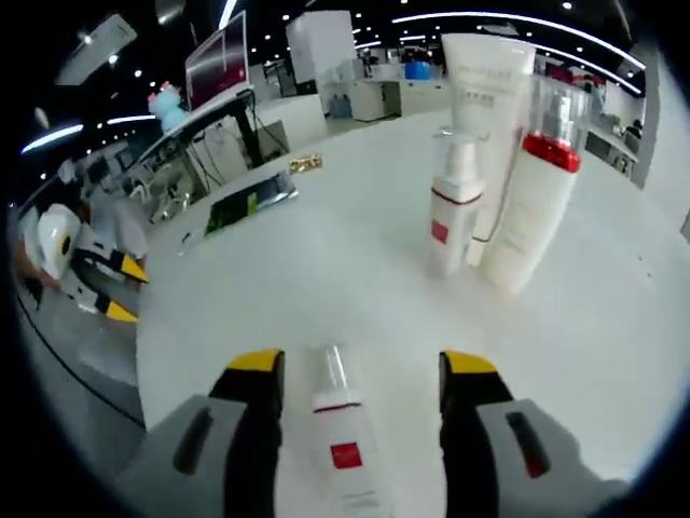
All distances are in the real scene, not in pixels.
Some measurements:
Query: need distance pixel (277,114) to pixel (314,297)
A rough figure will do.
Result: 186 cm
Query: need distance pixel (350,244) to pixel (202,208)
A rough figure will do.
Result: 33 cm
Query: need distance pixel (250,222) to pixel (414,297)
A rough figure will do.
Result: 23 cm
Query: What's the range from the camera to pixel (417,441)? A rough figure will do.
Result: 10 cm
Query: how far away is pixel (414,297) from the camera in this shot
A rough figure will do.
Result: 18 cm
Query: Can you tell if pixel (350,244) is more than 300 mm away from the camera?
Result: nope
